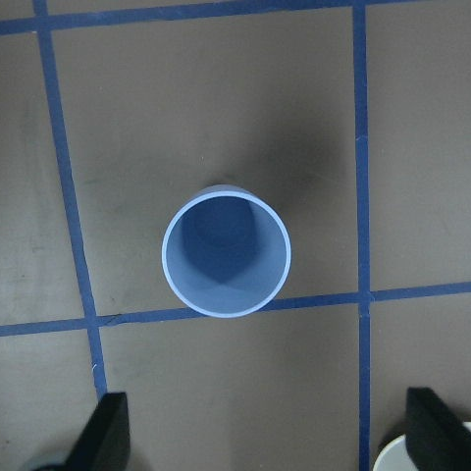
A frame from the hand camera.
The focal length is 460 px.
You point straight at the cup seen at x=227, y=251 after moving 2 cm to the left and 2 cm up.
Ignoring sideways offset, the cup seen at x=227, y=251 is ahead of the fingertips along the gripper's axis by 22 cm.
